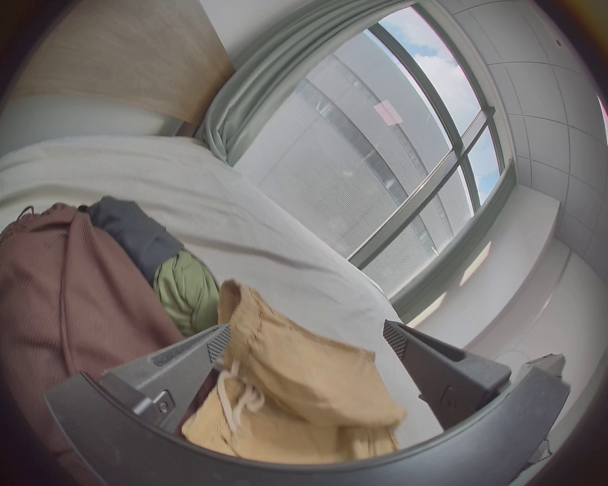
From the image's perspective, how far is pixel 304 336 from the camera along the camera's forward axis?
305 mm

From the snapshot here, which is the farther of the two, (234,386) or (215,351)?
(234,386)

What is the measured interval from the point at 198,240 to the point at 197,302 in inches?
6.35

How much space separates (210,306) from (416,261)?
1.926 metres

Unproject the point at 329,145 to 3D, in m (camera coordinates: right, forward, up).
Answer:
(0.180, 1.055, 0.696)

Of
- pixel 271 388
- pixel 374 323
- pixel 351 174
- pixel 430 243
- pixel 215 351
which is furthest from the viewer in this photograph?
pixel 430 243

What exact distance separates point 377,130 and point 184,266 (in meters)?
1.427

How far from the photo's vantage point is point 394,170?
1.207 m

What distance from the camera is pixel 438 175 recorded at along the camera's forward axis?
46.61 inches

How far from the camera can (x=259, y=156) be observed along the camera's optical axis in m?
1.013

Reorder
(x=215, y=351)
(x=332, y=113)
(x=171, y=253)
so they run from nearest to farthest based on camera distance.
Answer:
(x=215, y=351) → (x=171, y=253) → (x=332, y=113)

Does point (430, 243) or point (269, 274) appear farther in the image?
point (430, 243)

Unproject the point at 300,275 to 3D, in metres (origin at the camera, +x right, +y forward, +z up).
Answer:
(-0.013, 0.510, -0.101)

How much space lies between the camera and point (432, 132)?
1.076m

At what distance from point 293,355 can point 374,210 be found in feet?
4.633

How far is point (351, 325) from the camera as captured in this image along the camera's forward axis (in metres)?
0.488

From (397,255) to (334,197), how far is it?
865 millimetres

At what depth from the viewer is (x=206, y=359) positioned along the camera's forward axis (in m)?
0.061

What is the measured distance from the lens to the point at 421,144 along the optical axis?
1121mm

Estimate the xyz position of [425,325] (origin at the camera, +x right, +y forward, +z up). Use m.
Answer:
(1.457, 1.559, -0.988)

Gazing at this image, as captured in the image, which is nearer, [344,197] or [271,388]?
[271,388]

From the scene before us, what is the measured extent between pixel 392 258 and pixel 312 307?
135.6 centimetres

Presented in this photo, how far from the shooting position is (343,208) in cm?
129.8
